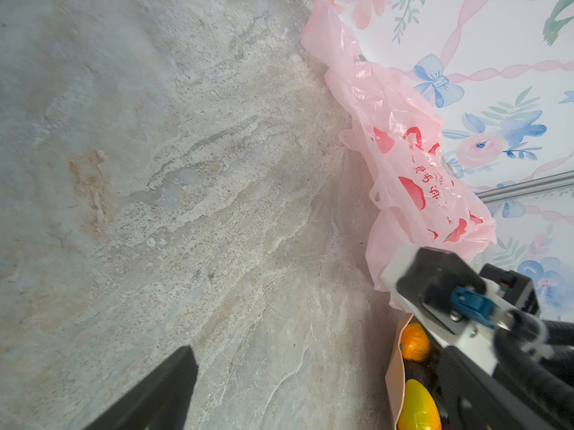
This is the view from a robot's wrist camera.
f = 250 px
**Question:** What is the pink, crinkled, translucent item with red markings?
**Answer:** Bag

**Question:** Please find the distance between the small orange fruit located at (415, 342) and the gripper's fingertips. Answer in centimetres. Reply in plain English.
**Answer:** I estimate 29.1 centimeters.

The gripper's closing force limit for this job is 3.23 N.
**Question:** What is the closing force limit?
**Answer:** 3.23 N

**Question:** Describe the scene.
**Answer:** A gray, stone-patterned surface fills most of the view, with a pink plastic bag with red markings lying on its right side. Beyond it is a white covering printed with pastel flowers and bows. At the lower right, orange and yellow items sit in a container, partly hidden by a robot arm or gripper.

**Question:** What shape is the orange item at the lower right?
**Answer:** Roughly round

